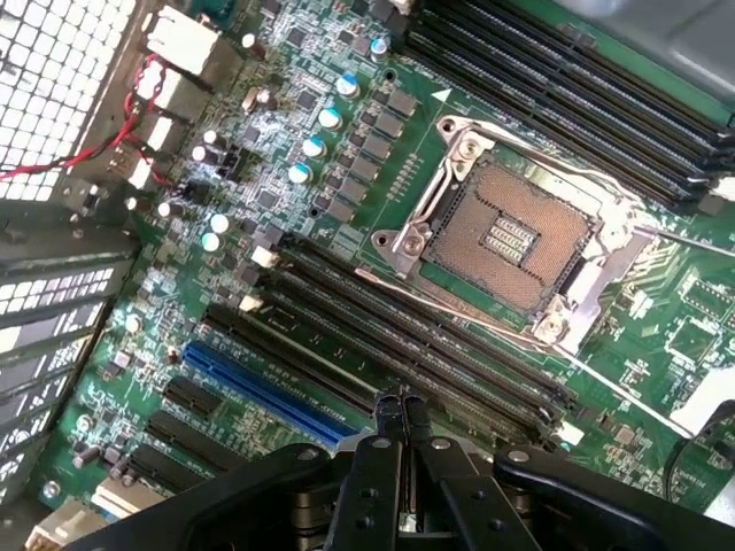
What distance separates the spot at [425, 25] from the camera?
18.3 centimetres

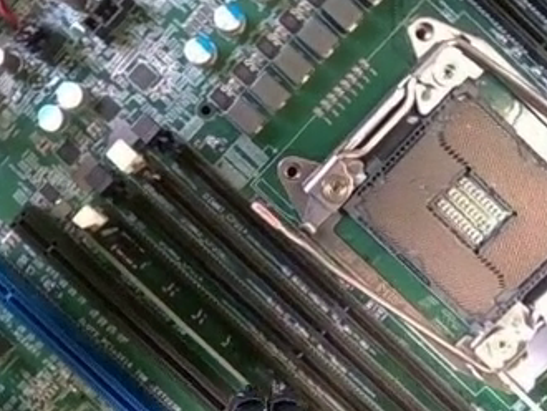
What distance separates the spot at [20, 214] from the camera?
19.4 centimetres

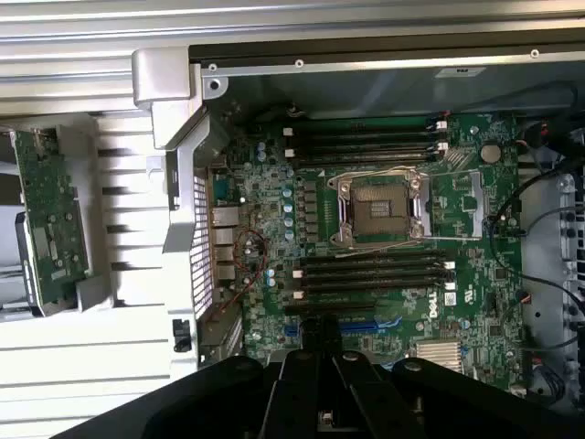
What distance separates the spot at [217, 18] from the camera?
36.6 centimetres

